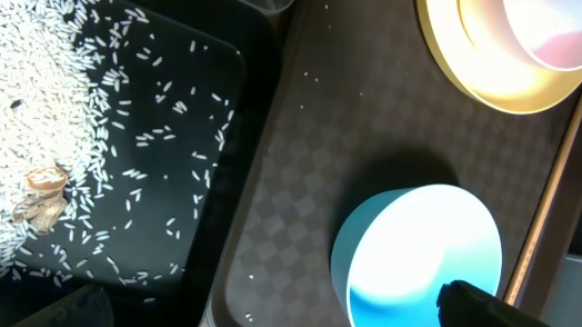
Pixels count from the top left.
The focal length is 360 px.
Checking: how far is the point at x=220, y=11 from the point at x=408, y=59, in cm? 13.9 cm
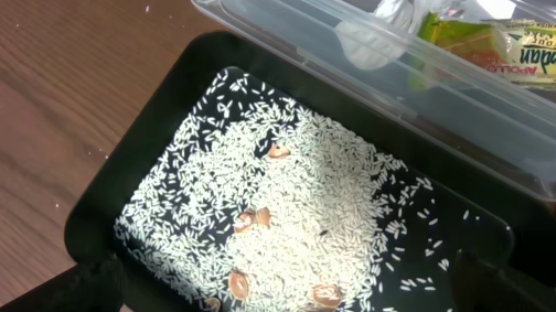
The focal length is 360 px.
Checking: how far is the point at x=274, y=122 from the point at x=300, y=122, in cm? 2.0 cm
